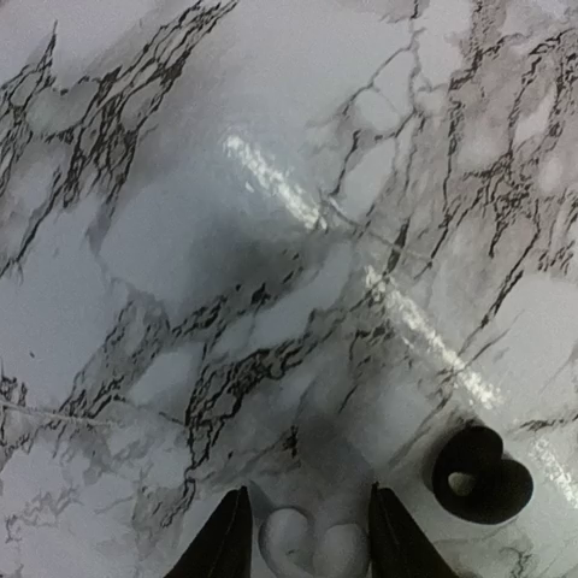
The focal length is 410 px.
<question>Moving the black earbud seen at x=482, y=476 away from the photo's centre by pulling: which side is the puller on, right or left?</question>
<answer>right</answer>
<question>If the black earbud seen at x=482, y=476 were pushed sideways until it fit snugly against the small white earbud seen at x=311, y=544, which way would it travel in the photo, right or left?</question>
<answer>left</answer>
